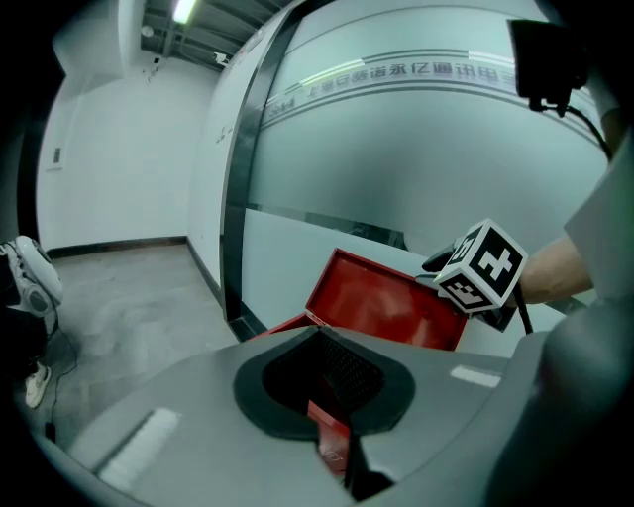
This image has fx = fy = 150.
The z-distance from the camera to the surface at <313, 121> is 48 cm.
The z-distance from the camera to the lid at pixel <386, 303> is 31 cm.
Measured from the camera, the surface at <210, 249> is 109 cm away.
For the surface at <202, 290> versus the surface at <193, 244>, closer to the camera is the surface at <202, 290>.
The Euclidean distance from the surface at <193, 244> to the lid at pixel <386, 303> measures 212 cm.
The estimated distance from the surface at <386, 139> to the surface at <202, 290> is 164 cm.
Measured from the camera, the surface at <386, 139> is 34 cm away.
